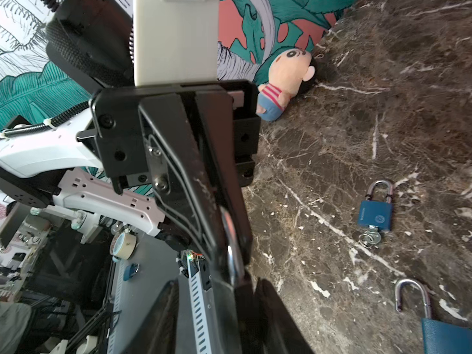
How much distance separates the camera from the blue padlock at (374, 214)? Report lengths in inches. 12.0
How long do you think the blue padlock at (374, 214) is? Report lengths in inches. 2.8
